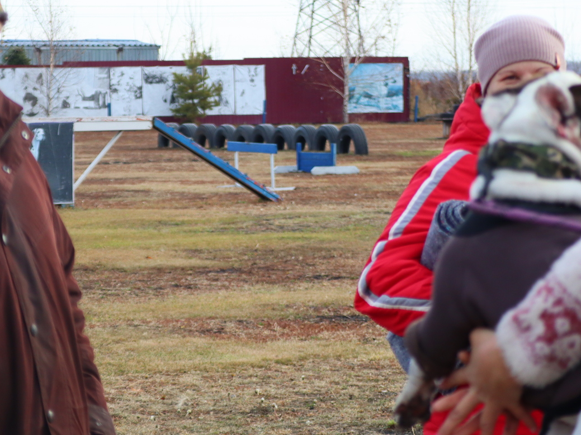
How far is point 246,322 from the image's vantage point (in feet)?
28.2

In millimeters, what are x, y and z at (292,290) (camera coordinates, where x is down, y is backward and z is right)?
(672, -9848, 16)

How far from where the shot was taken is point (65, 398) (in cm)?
233

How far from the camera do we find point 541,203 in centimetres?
142

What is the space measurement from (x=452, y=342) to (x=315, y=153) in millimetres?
22005

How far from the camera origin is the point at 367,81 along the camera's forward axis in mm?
53329

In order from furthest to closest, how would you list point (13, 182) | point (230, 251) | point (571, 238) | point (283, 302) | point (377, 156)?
point (377, 156), point (230, 251), point (283, 302), point (13, 182), point (571, 238)

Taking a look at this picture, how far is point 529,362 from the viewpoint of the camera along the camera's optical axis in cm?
137

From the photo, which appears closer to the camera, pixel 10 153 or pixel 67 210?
pixel 10 153

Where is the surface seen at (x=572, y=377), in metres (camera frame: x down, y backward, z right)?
(0.21, -1.38, 0.37)

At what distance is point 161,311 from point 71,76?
4263 cm

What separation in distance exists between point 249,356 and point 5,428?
529cm

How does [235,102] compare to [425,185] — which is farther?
[235,102]

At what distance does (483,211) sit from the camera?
4.74ft

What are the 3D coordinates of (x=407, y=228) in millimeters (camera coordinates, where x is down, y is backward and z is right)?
(26, -2469, 272)

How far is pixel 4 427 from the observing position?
219 cm

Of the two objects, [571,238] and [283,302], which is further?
[283,302]

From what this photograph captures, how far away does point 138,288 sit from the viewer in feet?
33.2

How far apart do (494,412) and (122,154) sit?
2954 cm

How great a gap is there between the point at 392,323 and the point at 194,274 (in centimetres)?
853

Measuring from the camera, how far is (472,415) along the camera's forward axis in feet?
5.88

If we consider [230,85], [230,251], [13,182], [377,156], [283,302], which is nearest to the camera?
[13,182]

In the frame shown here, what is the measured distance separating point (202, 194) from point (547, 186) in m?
17.3
